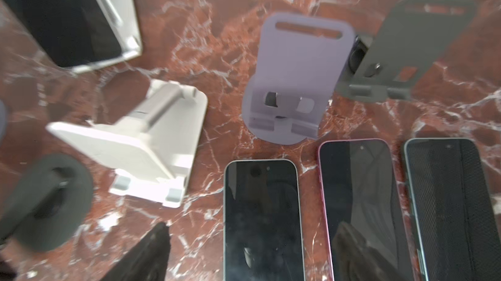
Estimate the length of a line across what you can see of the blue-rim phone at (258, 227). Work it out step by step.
Actual size ~ 7.2 cm
Opposite edges: (223, 227), (301, 227)
Size in pixels = 301 - 223 = 78 px
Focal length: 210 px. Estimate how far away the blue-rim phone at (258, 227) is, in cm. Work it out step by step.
Depth = focal length * actual size / size in pixels = 210 * 7.2 / 78 = 19.4 cm
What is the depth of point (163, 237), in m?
0.087
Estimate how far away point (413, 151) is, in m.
0.207
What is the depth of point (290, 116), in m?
0.175
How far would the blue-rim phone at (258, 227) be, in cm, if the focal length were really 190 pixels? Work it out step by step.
Depth = focal length * actual size / size in pixels = 190 * 7.2 / 78 = 17.5 cm
